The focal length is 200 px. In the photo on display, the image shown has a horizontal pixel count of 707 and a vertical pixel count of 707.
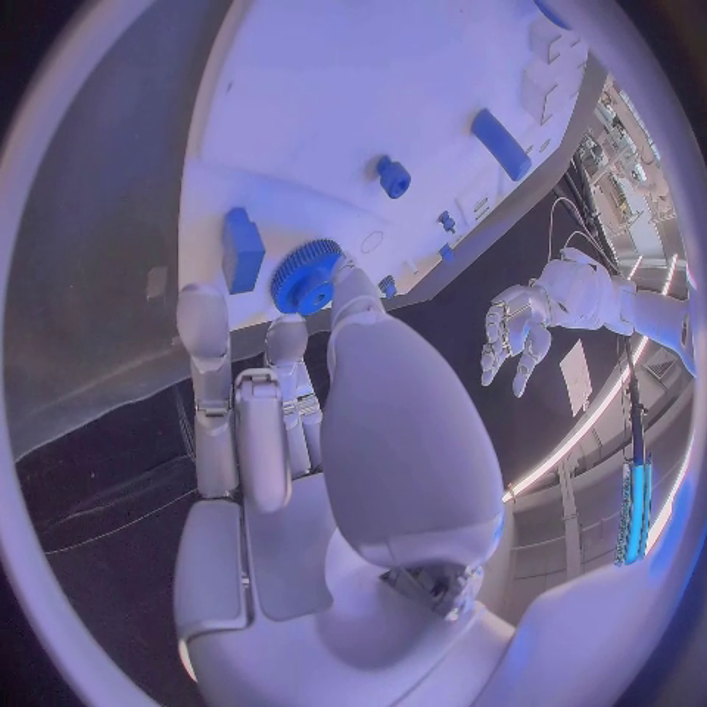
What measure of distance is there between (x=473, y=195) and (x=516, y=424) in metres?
1.11

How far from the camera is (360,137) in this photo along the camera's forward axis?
0.07 m

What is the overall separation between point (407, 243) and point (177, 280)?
0.21 m

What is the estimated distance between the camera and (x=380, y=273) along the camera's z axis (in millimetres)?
232

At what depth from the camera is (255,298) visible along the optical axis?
134 mm

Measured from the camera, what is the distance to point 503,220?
1.181ft

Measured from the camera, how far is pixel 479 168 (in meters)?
0.14

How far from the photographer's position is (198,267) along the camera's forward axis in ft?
0.27

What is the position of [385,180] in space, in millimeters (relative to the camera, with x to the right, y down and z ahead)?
(17, -62, 76)

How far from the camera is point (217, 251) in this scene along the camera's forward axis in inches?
3.26

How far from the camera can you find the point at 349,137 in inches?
2.62

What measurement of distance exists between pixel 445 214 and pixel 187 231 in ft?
0.76

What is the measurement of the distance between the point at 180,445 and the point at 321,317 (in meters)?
0.59

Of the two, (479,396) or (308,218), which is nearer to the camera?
(308,218)

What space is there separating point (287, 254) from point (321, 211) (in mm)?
30

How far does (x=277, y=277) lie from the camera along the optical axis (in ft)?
0.39

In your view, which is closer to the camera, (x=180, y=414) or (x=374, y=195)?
(x=374, y=195)

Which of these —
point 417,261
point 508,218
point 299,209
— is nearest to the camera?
point 299,209

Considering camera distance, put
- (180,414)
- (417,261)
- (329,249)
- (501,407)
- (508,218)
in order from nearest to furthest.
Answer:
(329,249) → (417,261) → (508,218) → (180,414) → (501,407)

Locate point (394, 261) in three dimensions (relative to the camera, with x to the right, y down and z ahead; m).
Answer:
(0.057, -0.089, 0.228)

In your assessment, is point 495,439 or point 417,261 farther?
point 495,439

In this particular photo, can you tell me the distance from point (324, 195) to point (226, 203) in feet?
0.16

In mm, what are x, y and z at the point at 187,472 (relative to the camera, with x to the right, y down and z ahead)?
(-509, 305, 467)
